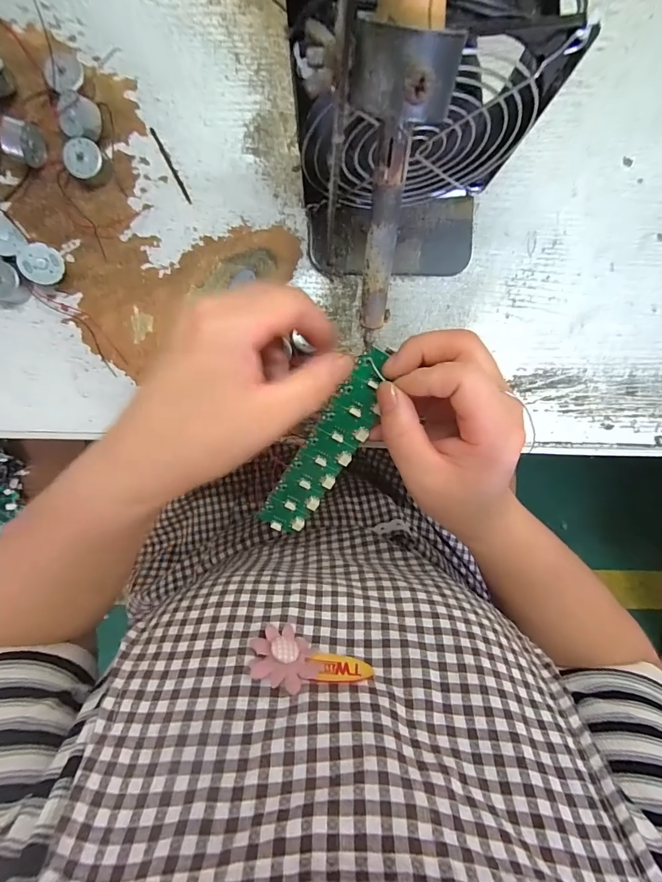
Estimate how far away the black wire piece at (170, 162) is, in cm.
26.2
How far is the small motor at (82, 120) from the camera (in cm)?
25.1
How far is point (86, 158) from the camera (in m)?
0.248
